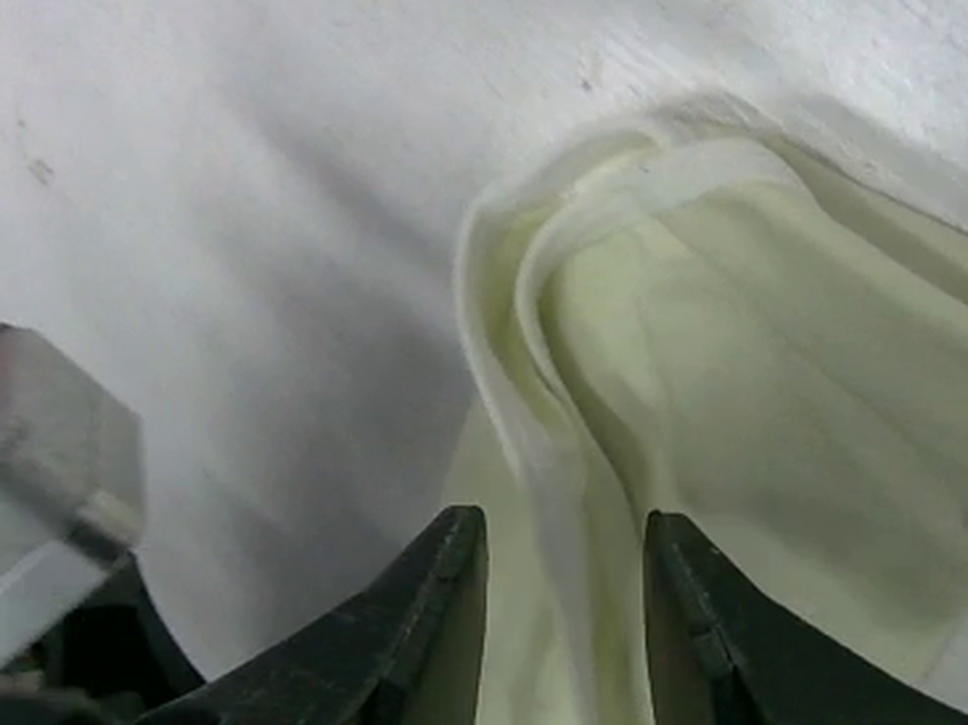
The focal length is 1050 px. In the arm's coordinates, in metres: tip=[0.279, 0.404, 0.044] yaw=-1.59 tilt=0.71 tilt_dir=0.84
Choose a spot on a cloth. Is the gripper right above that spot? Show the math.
Cloth: at (715, 329)
Going straight down, the gripper lands at: (621, 449)
Offset right in the image ≈ 0.013 m
Offset up in the image ≈ 0.021 m
Image right, in the arm's axes = (cos(yaw), sin(yaw)) = (cos(-1.59), sin(-1.59)) = (-0.019, -1.000)
Image up, in the arm's axes = (-sin(yaw), cos(yaw)) = (1.000, -0.019)
Move = offset right * image right + offset up * image up = 0.013 * (-0.019, -1.000) + 0.021 * (1.000, -0.019) = (0.021, -0.013) m
New position = tip + move = (0.279, 0.404) + (0.021, -0.013) = (0.300, 0.391) m
Length of the move = sqrt(0.021^2 + (-0.013)^2) = 0.025 m
Lined up (within 0.02 m)? 0.025 >= 0.02, so no
